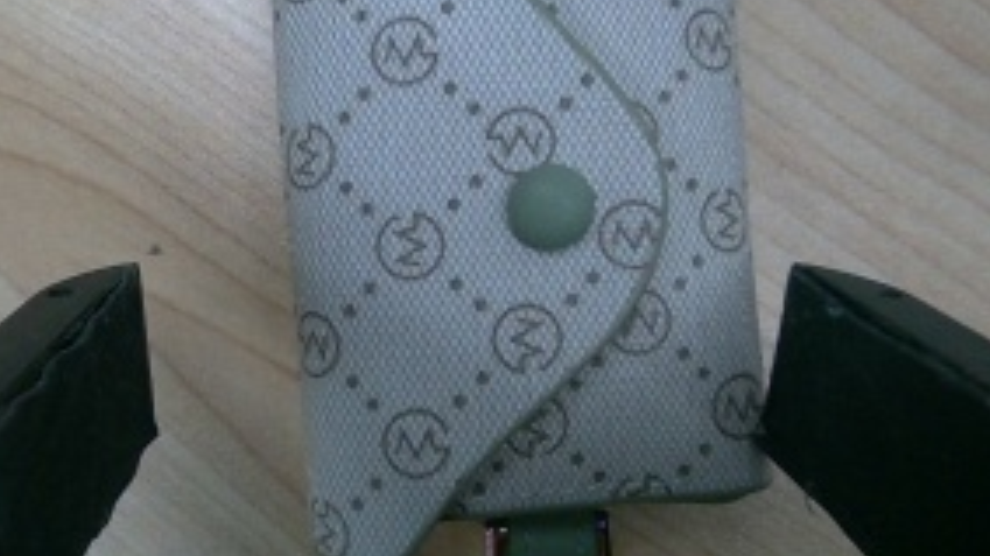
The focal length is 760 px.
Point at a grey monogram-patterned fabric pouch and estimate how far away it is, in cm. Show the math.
Location: (505, 5)
Endpoints: (291, 204), (744, 171)
Span in pixels = sqrt((744 - 291)**2 + (204 - 171)**2) = 454 px
Physical span ~ 6.1 cm
Distance from the camera = focal length * physical span / span in pixels = 760 * 6.1 / 454 = 10.2 cm
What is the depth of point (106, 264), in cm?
12.1
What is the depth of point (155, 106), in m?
0.121
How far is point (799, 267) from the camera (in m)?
0.083
